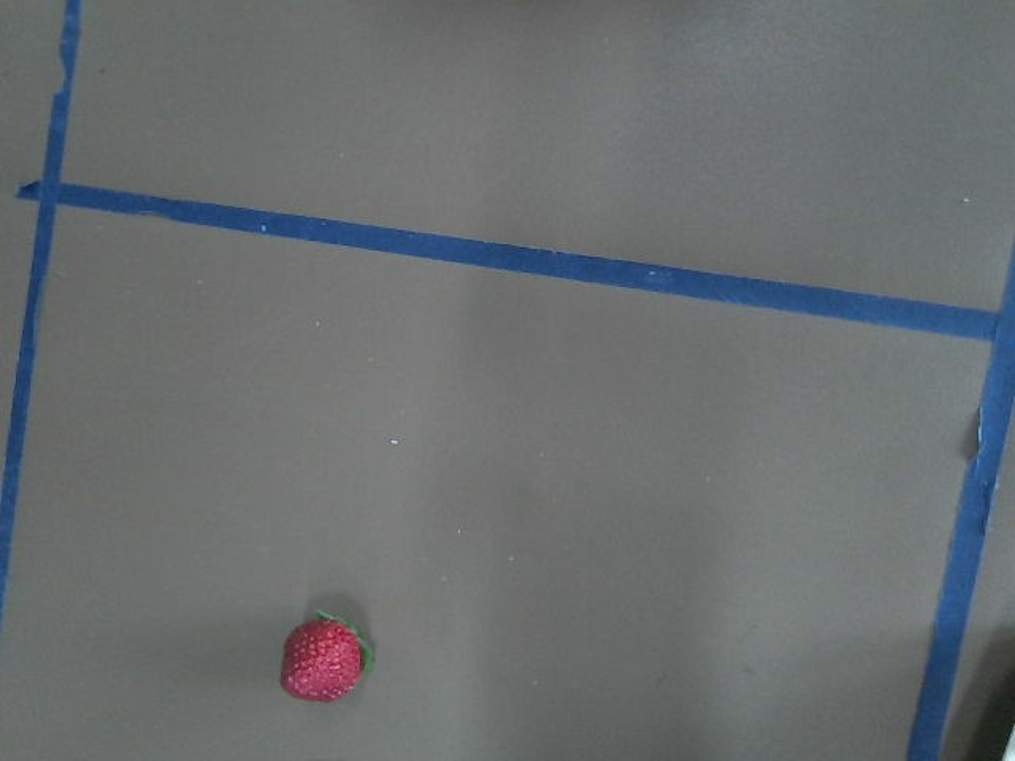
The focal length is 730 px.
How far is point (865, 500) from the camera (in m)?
0.259
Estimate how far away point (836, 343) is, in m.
0.260
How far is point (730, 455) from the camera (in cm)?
26.9
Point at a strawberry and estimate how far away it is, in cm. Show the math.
Location: (325, 658)
Edge pixels: (292, 631), (349, 688)
Size in pixels = sqrt((349 - 292)**2 + (688 - 631)**2) = 81 px
Real size ~ 3.2 cm
Distance = focal length * real size / size in pixels = 730 * 3.2 / 81 = 28.8 cm
